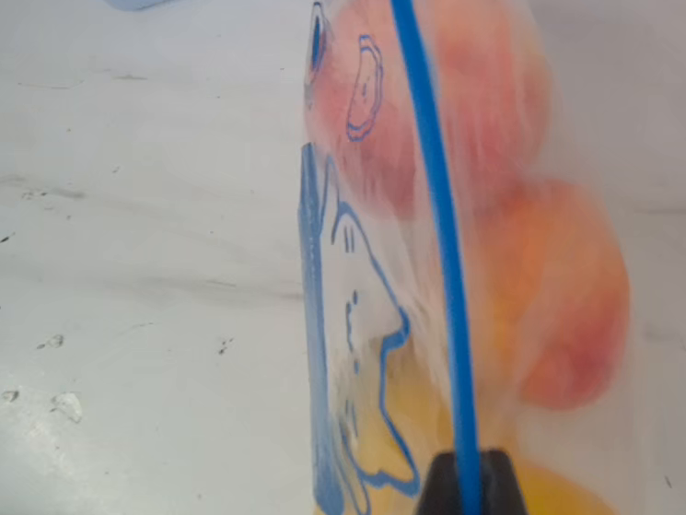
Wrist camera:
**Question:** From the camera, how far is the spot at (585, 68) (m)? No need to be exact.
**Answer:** 0.25 m

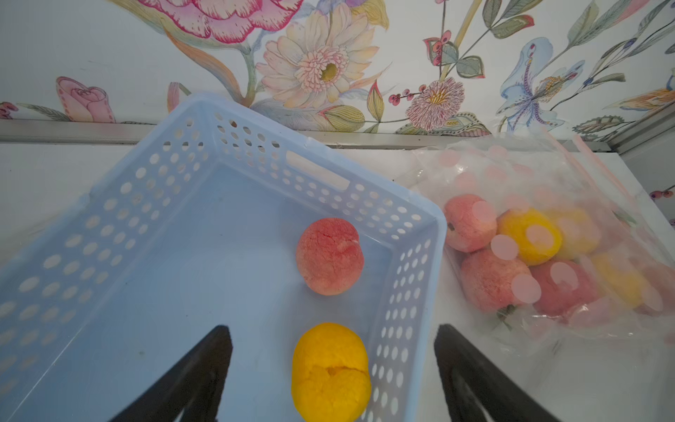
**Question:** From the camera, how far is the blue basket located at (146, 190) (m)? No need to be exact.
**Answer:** 0.20 m

